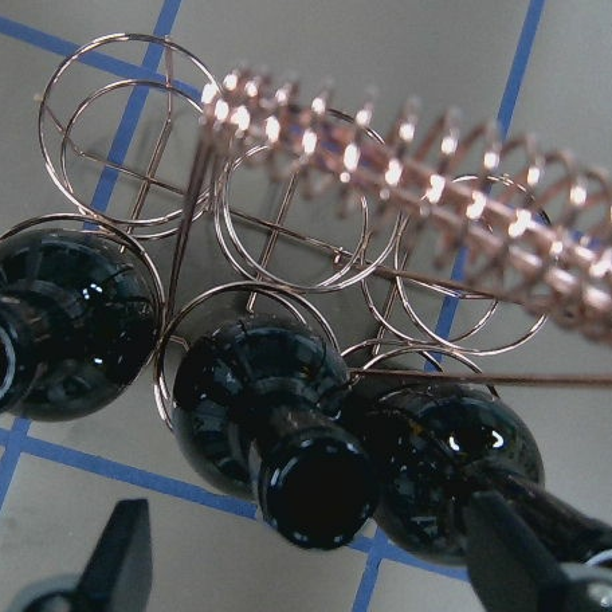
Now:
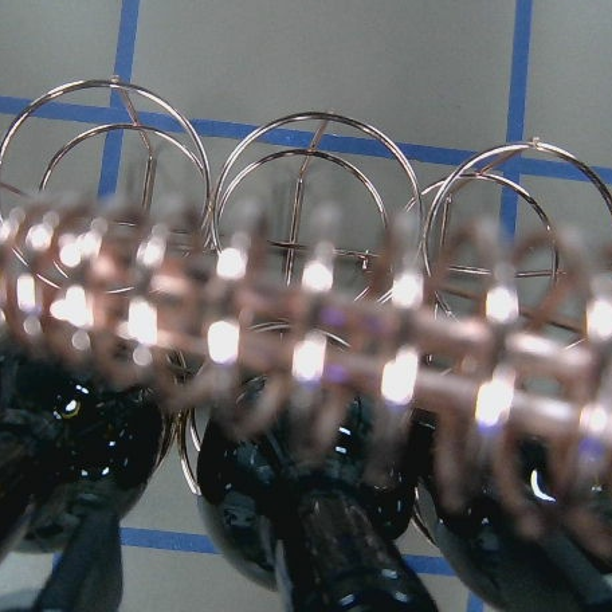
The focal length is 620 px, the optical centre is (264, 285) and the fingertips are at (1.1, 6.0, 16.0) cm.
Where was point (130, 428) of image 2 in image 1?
[130, 332]
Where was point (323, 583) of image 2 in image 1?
[287, 436]
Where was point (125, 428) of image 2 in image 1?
[126, 331]
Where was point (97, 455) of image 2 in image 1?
[100, 345]
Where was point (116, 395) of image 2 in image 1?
[126, 300]
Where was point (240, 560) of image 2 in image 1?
[201, 460]
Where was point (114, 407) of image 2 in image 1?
[121, 310]
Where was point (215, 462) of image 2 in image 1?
[193, 377]
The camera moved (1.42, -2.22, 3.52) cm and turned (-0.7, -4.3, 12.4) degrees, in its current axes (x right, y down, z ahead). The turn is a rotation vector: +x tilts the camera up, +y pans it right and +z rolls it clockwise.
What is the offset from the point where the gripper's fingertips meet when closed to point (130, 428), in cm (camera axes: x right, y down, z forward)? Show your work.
Match in image 1: (130, 332)
Lens distortion: small
With the camera's turn undone = (130, 332) rotated by (0.7, 4.3, -12.4) degrees = (190, 346)
Shift in y = 346 - 428 = -82 px
Pixels from centre = 346 - 285 = 61 px
Depth = (focal length * move down - pixels from centre * move ahead) / shift = (620 * (-2.22) - 61 * 3.52) / (-82) = (-1376.4 - 214.72) / (-82) = -1591.12 / (-82) = 19.4 cm
Right of the camera = (x - centre x) * depth / focal length = (130 - 264) * 19.4 / 620 = -4.2 cm
Down from the camera = (y - centre y) * depth / focal length = (428 - 285) * 19.4 / 620 = 4.5 cm
From the fingertips = (right, down, depth) - fingertips = (-4.2, 4.5, 19.4) - (1.1, 6.0, 16.0) = (-5.3, -1.5, 3.4) cm
Between the fingers? no
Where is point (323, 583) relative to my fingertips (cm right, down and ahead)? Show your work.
Match in image 1: (287, 436)
Lens distortion: small
With the camera's turn undone = (287, 436) rotated by (0.7, 4.3, -12.4) degrees = (365, 416)
Shift in y = 416 - 583 = -167 px
Pixels from centre = 416 - 285 = 131 px
Depth = (focal length * move down - pixels from centre * move ahead) / shift = (620 * (-2.22) - 131 * 3.52) / (-167) = (-1376.4 - 461.12) / (-167) = -1837.52 / (-167) = 11.0 cm
Right of the camera = (x - centre x) * depth / focal length = (323 - 264) * 11.0 / 620 = 1.0 cm
Down from the camera = (y - centre y) * depth / focal length = (583 - 285) * 11.0 / 620 = 5.3 cm
From the fingertips = (right, down, depth) - fingertips = (1.0, 5.3, 11.0) - (1.1, 6.0, 16.0) = (-0.1, -0.7, -5.0) cm
Between the fingers? maybe
